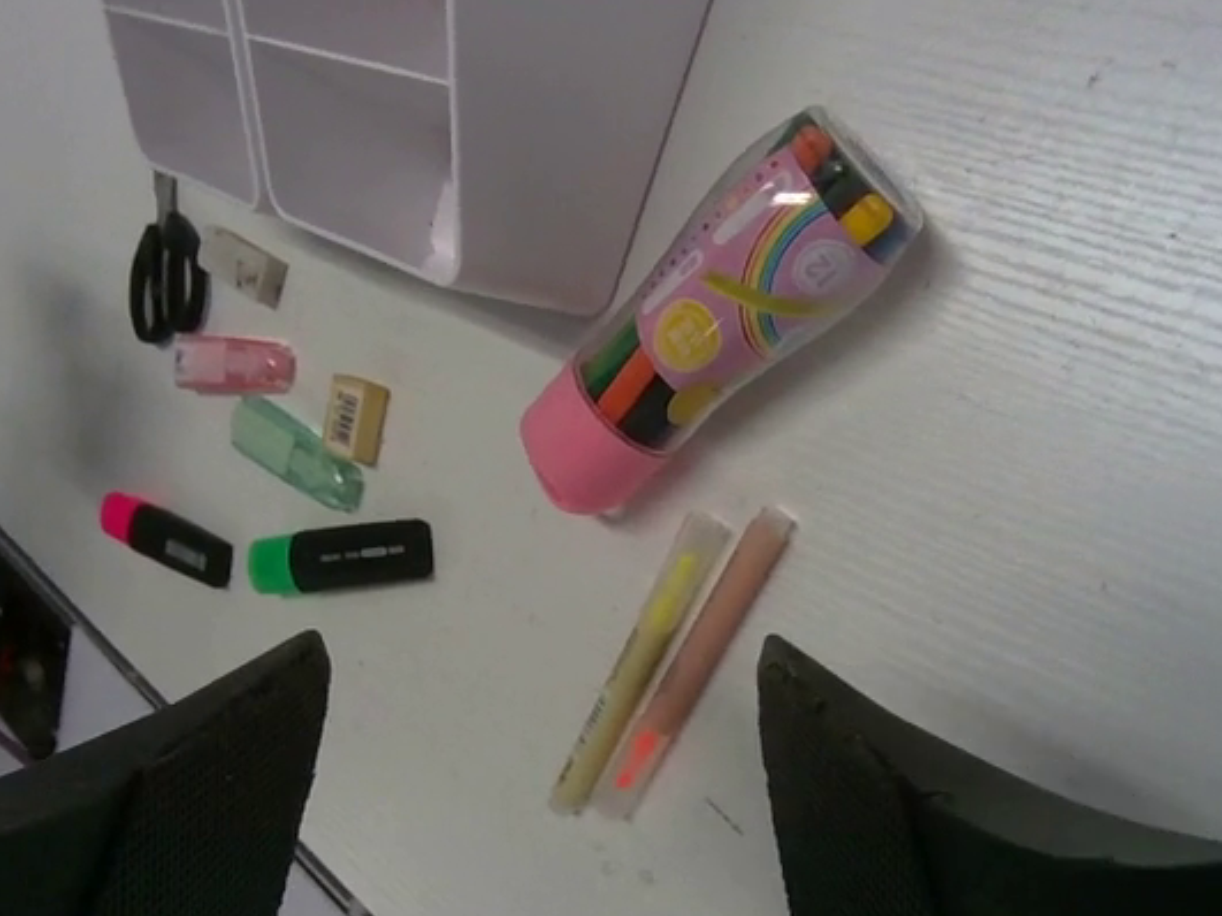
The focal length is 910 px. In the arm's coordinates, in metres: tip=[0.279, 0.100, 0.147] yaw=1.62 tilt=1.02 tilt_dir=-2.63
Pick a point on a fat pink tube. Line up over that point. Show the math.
Fat pink tube: pixel (716, 309)
Spot straight below the gripper: (839, 603)
Error right in the picture ≈ -0.016 m
Error up in the picture ≈ 0.078 m
Picture right, in the arm's axes = (cos(yaw), sin(yaw)) = (cos(1.62), sin(1.62)) = (-0.049, 0.999)
Picture up, in the arm's axes = (-sin(yaw), cos(yaw)) = (-0.999, -0.049)
Move = error right * picture right + error up * picture up = -0.016 * (-0.049, 0.999) + 0.078 * (-0.999, -0.049) = (-0.077, -0.020) m
New position = tip + move = (0.279, 0.100) + (-0.077, -0.020) = (0.202, 0.080) m
Length of the move = sqrt((-0.077)^2 + (-0.020)^2) = 0.080 m
Lined up before moving (within 0.02 m)? 0.080 >= 0.02, so no
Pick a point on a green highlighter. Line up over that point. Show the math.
Green highlighter: pixel (337, 555)
Spot straight below the gripper: (839, 603)
Error right in the picture ≈ -0.209 m
Error up in the picture ≈ 0.010 m
Picture right, in the arm's axes = (cos(yaw), sin(yaw)) = (cos(1.62), sin(1.62)) = (-0.049, 0.999)
Picture up, in the arm's axes = (-sin(yaw), cos(yaw)) = (-0.999, -0.049)
Move = error right * picture right + error up * picture up = -0.209 * (-0.049, 0.999) + 0.010 * (-0.999, -0.049) = (0.000, -0.209) m
New position = tip + move = (0.279, 0.100) + (0.000, -0.209) = (0.279, -0.109) m
Length of the move = sqrt(0.000^2 + (-0.209)^2) = 0.209 m
Lined up before moving (within 0.02 m)? 0.209 >= 0.02, so no
